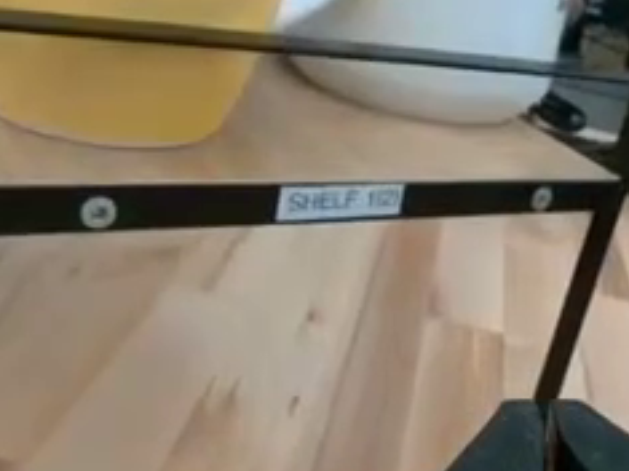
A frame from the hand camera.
[INFO] the point at <277, 207> z distance from camera: 23.1cm
[INFO] depth at the point at <199, 95>: 23.1cm
[INFO] lens-to-point at <343, 54> distance: 22.5cm
[INFO] closer to camera (the point at <416, 22> vs the point at <28, 119>): the point at <28, 119>
[INFO] the point at <279, 52> depth from viewpoint: 21.7cm
